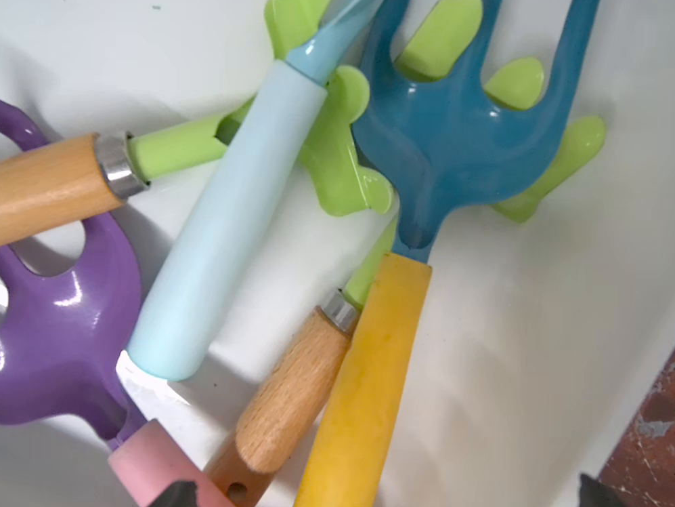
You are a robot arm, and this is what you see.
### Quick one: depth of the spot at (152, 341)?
It's roughly 154 millimetres from the lens.

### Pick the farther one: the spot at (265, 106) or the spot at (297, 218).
That's the spot at (297, 218).

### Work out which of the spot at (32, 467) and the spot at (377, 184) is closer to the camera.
Pretty sure it's the spot at (377, 184).

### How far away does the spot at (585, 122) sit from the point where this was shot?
Maybe 141 millimetres.

